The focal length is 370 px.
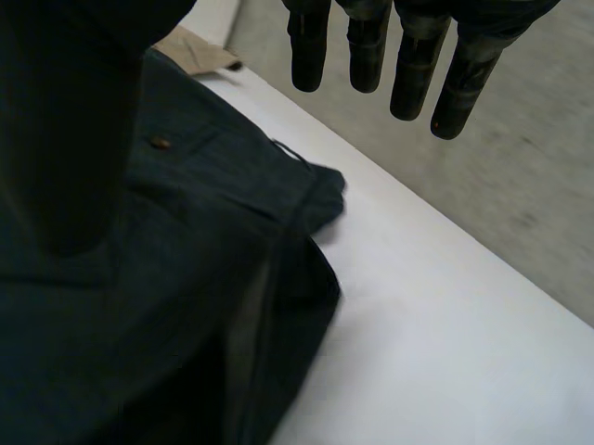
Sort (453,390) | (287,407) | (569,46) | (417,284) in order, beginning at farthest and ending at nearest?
(569,46), (417,284), (453,390), (287,407)

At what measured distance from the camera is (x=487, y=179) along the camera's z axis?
0.589 metres

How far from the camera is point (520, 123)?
0.551 meters

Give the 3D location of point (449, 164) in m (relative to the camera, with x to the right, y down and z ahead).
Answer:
(0.267, -0.094, 0.624)

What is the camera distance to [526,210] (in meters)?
0.559

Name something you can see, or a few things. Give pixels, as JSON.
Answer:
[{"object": "navy garment", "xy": [167, 306]}]

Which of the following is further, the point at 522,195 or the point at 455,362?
the point at 522,195

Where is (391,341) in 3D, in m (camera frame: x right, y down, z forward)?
(0.076, 0.096, 0.285)

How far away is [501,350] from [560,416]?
6.4 cm

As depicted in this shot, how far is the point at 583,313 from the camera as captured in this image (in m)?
0.529

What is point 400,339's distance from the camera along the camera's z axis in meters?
0.292

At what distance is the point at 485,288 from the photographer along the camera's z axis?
1.491 ft

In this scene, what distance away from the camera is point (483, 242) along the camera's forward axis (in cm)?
60.4

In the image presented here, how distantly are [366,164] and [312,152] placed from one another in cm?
13.7

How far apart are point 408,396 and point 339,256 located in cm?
13.9

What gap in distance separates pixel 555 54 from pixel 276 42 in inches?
21.52

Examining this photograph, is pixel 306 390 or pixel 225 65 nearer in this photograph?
pixel 306 390

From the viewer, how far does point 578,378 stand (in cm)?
37.6
